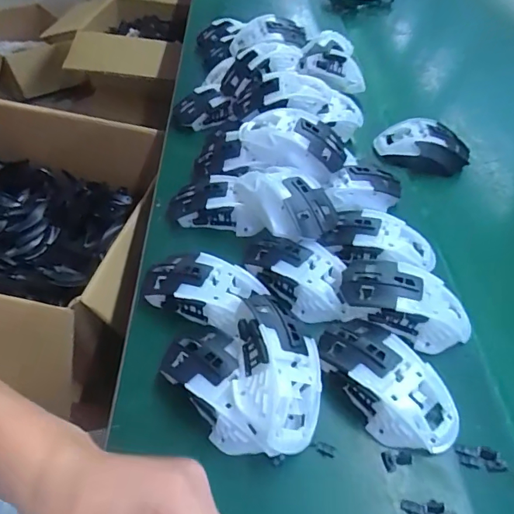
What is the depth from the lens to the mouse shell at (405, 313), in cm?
37.4
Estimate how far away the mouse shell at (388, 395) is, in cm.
33.5
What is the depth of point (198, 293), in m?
0.374
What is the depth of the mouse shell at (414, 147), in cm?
54.2
